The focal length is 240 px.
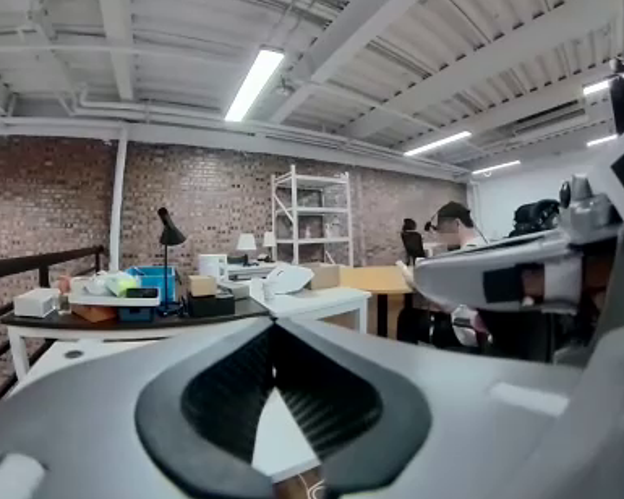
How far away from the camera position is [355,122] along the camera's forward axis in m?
3.751

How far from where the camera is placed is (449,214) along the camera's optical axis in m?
1.400

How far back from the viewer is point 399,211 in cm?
507.3

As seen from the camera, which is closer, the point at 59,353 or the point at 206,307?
the point at 59,353

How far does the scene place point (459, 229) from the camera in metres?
1.370

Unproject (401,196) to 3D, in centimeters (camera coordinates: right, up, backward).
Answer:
(191.5, 106.5, -511.3)

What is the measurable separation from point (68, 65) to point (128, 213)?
74.46 inches

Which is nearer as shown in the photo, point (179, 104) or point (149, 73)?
point (149, 73)

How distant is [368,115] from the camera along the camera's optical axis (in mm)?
3516

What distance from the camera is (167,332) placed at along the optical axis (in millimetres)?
913

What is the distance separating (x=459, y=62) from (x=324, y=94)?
172.0 centimetres

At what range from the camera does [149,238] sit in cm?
262.0

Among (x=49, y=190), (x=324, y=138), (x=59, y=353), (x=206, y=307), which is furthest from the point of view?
(x=324, y=138)

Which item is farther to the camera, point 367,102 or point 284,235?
point 284,235

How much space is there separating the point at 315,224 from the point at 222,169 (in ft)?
5.404

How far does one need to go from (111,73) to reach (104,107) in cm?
41.0

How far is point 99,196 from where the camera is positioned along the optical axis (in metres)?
2.247

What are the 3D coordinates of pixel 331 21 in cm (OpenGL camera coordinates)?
(26.8, 198.6, -162.5)

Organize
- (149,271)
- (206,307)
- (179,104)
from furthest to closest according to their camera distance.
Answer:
1. (179,104)
2. (149,271)
3. (206,307)

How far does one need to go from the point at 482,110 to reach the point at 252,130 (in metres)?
3.793

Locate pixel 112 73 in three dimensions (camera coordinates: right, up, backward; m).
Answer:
(-2.172, 1.892, -1.688)

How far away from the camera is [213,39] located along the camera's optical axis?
1628mm

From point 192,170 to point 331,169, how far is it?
7.639ft
